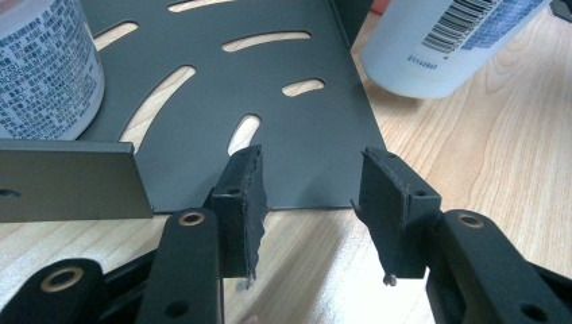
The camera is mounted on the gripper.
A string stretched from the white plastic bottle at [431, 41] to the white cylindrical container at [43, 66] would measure 13.5 centimeters.
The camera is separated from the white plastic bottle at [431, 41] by 12.1 centimeters.
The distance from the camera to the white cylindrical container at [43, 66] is 8.0 centimeters.
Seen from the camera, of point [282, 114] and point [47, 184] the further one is point [282, 114].
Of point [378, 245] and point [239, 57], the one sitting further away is point [239, 57].
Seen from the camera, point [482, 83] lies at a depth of 19.8 centimeters.
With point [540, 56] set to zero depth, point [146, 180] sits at -13.8 centimeters.
